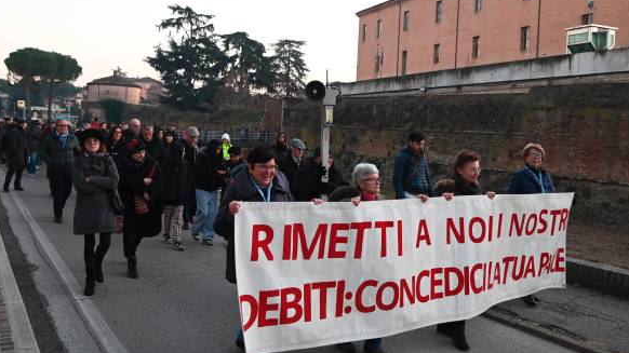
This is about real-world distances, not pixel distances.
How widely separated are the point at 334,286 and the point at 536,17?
1413 inches

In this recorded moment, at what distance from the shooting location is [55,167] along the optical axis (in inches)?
451

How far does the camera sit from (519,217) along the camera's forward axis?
634 cm

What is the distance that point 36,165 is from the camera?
20296mm

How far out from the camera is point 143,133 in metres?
10.5

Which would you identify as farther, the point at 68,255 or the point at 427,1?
the point at 427,1

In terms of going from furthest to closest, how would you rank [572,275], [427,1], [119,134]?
1. [427,1]
2. [119,134]
3. [572,275]

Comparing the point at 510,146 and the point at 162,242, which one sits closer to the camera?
the point at 162,242

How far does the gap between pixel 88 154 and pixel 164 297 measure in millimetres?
1745

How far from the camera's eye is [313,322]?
182 inches

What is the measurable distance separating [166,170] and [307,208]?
16.6 ft

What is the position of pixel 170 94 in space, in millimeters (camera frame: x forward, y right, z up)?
(63919, -15058, 8566)

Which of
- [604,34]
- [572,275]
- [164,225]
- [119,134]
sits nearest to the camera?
[572,275]

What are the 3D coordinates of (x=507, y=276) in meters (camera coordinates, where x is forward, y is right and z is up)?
(6.17, 1.92, -1.00)

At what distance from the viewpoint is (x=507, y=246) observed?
20.2 ft

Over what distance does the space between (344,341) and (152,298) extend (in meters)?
2.53

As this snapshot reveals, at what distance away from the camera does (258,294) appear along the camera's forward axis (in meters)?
4.37

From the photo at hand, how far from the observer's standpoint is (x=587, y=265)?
766cm

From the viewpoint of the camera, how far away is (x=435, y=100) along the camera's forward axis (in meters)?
21.7

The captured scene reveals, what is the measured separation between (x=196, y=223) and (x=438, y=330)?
16.8ft

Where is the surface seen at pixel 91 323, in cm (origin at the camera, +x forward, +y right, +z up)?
(546, -200, -132)

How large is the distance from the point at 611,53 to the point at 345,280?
14.3 meters
